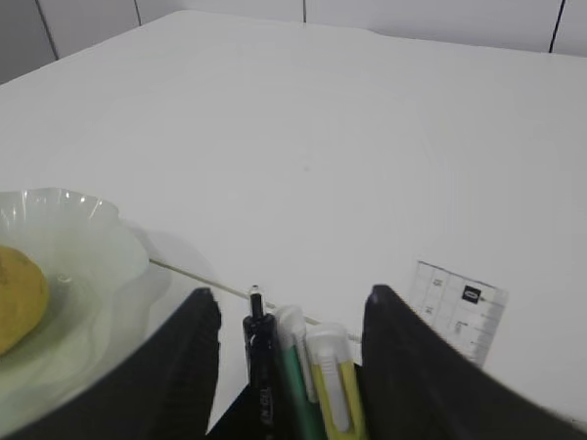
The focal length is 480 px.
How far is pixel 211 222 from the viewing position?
1.388ft

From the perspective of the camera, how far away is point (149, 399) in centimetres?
7.3

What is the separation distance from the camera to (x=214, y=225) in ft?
1.375

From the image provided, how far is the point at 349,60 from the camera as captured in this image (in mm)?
718

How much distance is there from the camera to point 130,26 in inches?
44.31

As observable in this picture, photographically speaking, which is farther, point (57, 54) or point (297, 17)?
point (57, 54)

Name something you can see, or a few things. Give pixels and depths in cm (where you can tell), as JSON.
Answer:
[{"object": "pear", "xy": [8, 300], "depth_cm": 29.8}, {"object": "black pen", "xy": [261, 354], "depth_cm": 16.9}, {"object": "clear ruler", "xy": [462, 311]}]

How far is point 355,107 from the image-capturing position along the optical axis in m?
0.590

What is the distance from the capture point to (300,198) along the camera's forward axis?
44.5cm

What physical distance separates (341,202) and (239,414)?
0.283m

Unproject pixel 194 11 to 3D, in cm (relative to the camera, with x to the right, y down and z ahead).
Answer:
(-20.7, -43.7, 99.0)

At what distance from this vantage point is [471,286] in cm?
15.4

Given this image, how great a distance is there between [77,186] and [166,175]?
8.7 cm

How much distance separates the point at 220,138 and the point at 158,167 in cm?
8.2

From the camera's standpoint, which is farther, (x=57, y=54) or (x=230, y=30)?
(x=57, y=54)

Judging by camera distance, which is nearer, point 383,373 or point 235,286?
point 383,373

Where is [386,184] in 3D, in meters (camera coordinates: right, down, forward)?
(0.089, -0.034, 0.455)

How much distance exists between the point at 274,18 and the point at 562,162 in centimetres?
63.3
